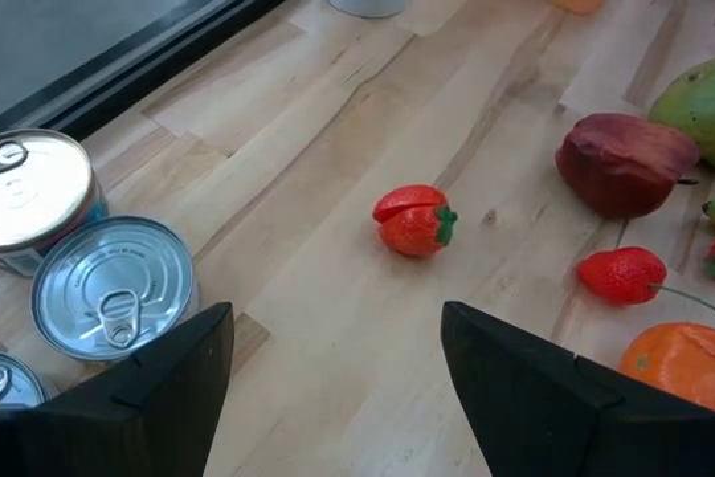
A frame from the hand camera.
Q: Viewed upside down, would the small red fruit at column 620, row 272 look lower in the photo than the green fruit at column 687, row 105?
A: no
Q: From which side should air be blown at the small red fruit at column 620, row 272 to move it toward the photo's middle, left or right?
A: right
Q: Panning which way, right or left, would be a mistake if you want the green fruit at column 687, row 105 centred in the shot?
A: left
